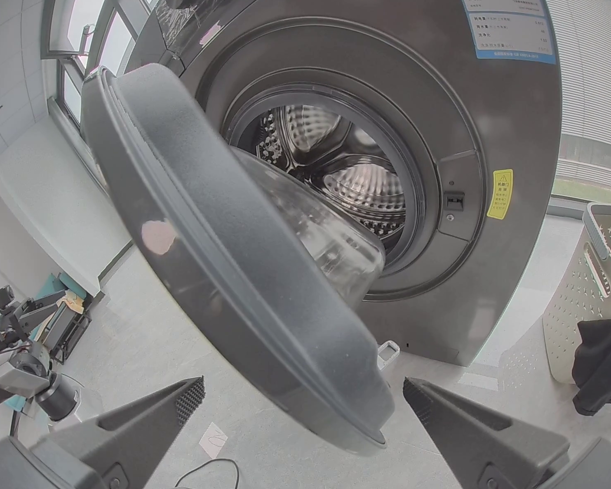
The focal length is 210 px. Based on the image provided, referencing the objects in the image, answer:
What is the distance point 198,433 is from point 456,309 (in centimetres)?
82.4

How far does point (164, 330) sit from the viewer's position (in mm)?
987

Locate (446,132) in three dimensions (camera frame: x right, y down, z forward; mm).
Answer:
(121, -100, 158)

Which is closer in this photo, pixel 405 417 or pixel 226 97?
pixel 226 97

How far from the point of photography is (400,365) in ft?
1.600

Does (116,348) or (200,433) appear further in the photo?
(116,348)

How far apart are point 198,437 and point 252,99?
0.893 metres

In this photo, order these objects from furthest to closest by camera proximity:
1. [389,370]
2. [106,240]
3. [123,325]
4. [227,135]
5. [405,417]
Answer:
[106,240] > [123,325] > [389,370] > [405,417] > [227,135]

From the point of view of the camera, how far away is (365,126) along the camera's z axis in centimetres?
19.3

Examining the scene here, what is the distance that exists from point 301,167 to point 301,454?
79.7cm

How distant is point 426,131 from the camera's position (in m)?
0.168

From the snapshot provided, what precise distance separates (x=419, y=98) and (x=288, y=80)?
0.128 m

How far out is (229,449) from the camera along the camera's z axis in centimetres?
43.8

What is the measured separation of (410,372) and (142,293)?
190.1cm

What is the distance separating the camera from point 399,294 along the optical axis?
0.336 m

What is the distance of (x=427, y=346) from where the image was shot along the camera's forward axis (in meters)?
0.411

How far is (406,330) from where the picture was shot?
40.9cm

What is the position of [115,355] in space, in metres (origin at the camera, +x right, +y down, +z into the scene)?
(-1.254, 0.689, 0.986)

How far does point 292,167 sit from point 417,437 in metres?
0.787

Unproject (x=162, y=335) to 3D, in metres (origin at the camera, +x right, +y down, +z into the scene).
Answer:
(-0.782, 0.476, 0.962)

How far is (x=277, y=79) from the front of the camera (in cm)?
19.8

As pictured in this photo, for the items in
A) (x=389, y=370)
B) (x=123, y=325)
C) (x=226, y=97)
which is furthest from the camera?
(x=123, y=325)

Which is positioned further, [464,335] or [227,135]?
[464,335]
